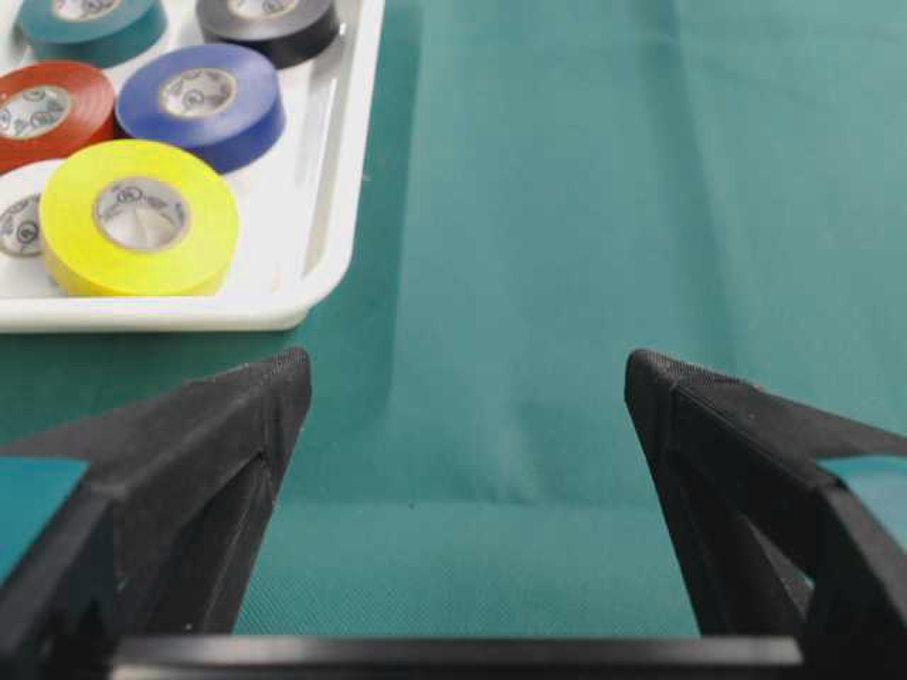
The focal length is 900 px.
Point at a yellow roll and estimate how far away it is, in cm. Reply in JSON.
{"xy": [139, 220], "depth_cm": 35.9}
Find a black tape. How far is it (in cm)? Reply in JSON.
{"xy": [291, 36], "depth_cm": 44.1}
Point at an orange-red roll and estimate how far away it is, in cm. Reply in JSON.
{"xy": [54, 102], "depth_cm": 41.6}
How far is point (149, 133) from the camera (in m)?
0.398
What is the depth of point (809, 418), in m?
0.117
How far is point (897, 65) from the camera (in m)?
0.433
